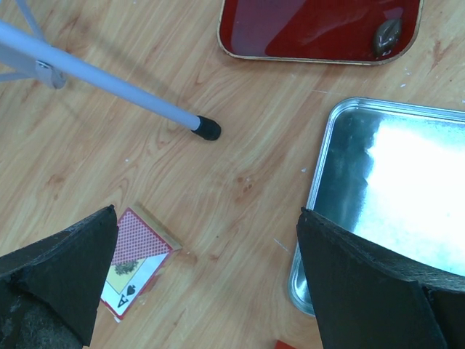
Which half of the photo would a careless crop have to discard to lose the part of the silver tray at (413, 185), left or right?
Right.
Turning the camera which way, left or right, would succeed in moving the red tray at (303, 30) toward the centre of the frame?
Right.
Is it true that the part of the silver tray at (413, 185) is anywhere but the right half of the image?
No.
